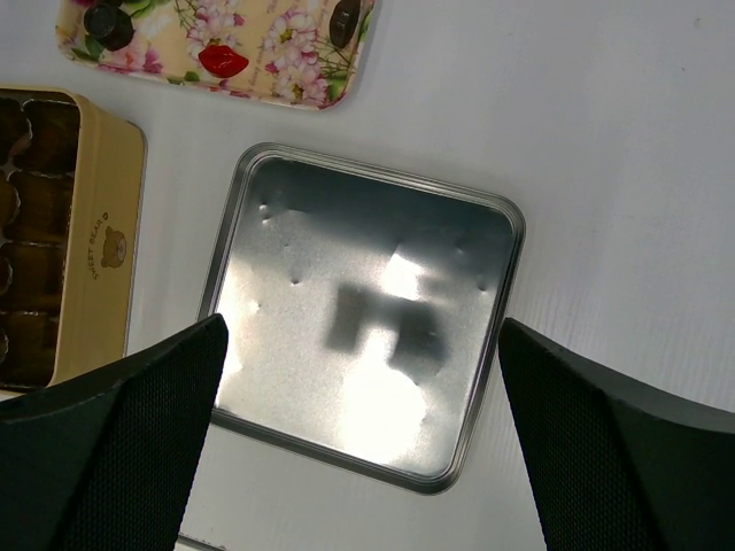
**Robot, how far forward along the gripper's axis is the pink-floral tray seen at [296, 69] from your fingertips, in centimeters? Roughly is fine. Tell me briefly.**
I'd say 21 cm.

**In the photo, does the pink-floral tray seen at [296, 69] appear to the left of the hand?**
yes

